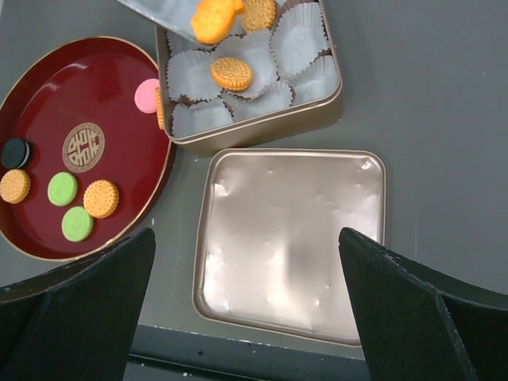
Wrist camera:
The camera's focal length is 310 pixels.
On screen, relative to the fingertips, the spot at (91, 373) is lower.
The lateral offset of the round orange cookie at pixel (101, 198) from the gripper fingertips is 184 mm to the left.
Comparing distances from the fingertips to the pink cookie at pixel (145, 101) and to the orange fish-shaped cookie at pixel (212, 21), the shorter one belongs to the orange fish-shaped cookie.
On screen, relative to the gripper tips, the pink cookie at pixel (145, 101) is higher.
